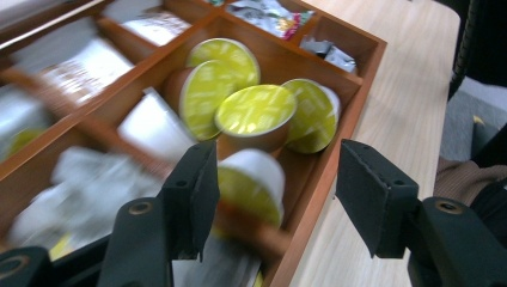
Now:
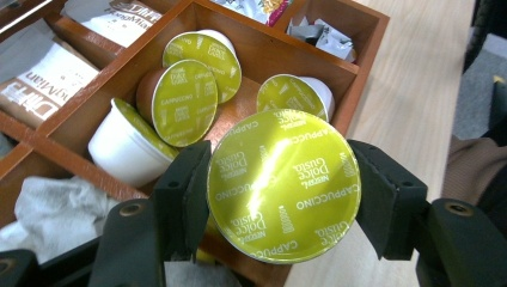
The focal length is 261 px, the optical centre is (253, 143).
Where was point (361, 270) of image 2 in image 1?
[361, 264]
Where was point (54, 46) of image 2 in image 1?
[95, 40]
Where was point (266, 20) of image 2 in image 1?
[281, 36]
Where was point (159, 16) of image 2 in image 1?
[186, 25]
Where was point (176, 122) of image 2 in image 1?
[200, 115]
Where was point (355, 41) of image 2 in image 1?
[357, 61]
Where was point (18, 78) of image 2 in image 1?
[60, 65]
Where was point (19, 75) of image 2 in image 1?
[62, 63]
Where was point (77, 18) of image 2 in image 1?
[115, 20]
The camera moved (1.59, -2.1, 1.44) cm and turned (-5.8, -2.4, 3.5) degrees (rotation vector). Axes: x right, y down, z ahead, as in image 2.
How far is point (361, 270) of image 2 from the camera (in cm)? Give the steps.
In image 1: (361, 264)
Lens distortion: small
Corrected for the turn = (361, 264) rotated by (5.8, 2.4, -3.5) degrees = (376, 228)
Shift in y = 228 − 270 = -42 px
Pixels from centre = 228 − 143 = 85 px
Depth = (focal length × move down − pixels from centre × move ahead) / shift = (261 × (-2.1) − 85 × 1.44) / (-42) = (-548.1 − 122.4) / (-42) = -670.5 / (-42) = 16.0 cm
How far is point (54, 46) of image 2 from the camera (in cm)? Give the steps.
In image 1: (95, 40)
Lens distortion: small
Corrected for the turn = (95, 40) rotated by (5.8, 2.4, -3.5) degrees = (96, 21)
Shift in x = 96 − 54 = 42 px
Pixels from centre = 96 − 253 = -157 px
Depth = (focal length × move right − pixels from centre × move ahead) / shift = (261 × 1.59 − (-157) × 1.44) / 42 = (414.99 − (-226.08)) / 42 = 641.07 / 42 = 15.3 cm
